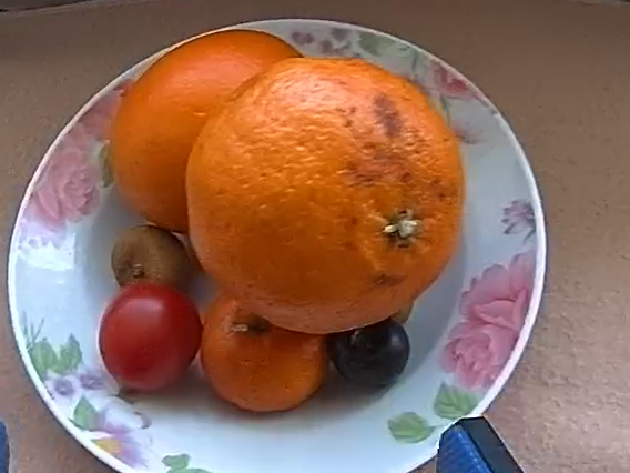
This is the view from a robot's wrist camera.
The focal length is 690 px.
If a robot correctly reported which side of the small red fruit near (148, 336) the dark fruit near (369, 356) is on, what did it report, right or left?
Right.
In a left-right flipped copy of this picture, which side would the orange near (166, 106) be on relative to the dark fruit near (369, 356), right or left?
Right.
